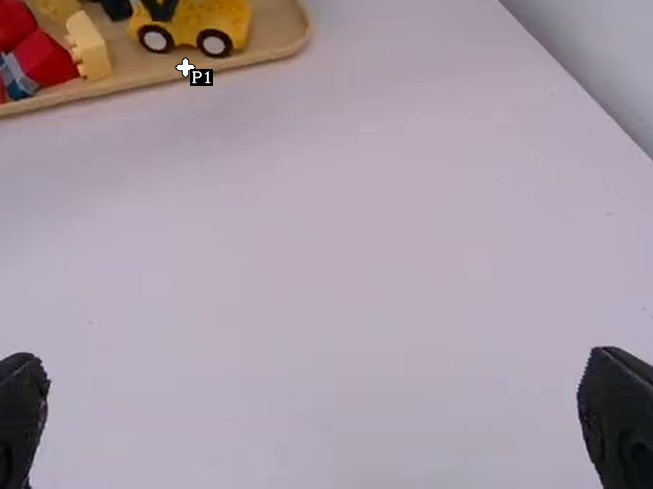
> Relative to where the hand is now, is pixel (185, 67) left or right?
From what I can see, left.
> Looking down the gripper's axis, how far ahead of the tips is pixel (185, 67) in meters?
Approximately 0.363 m.
